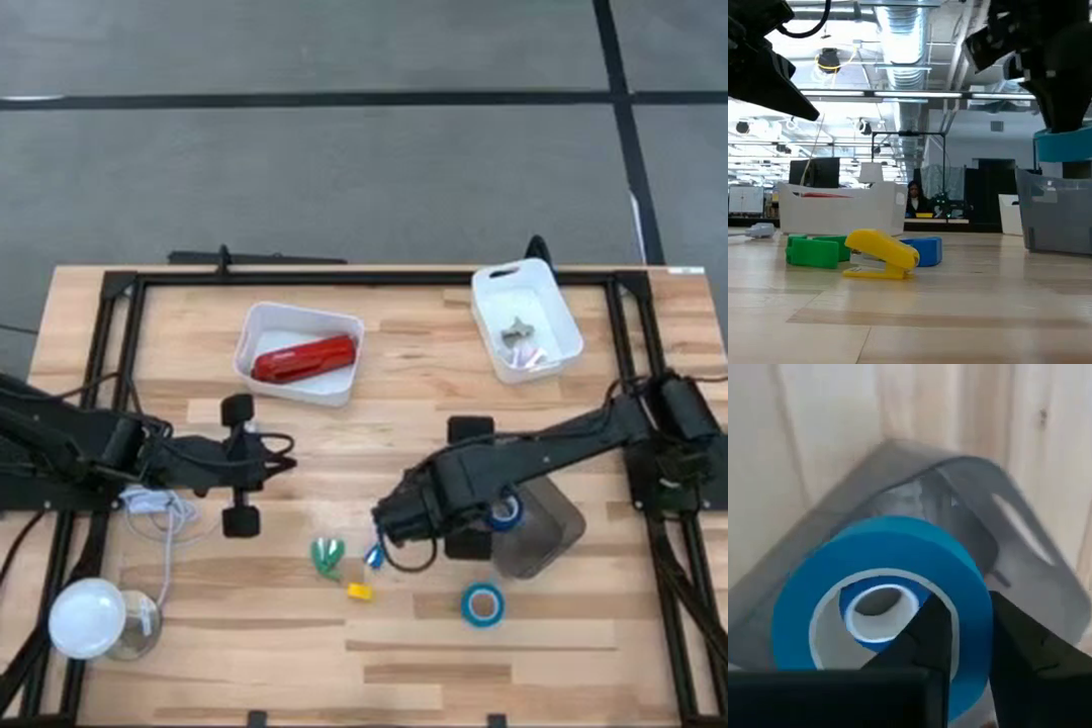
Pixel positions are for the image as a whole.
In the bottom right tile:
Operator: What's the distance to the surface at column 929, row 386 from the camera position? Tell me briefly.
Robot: Roughly 17.3 centimetres from the viewpoint.
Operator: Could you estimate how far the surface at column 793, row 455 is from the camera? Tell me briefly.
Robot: The surface at column 793, row 455 sits about 17.1 centimetres away.
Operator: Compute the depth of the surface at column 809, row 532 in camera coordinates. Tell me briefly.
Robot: It's about 19.1 centimetres away.
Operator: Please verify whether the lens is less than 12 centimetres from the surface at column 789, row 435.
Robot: no
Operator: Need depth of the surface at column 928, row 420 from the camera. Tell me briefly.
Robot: 18.1 centimetres or so.
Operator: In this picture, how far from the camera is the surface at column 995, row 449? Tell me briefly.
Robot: The camera is 19.9 centimetres from the surface at column 995, row 449.
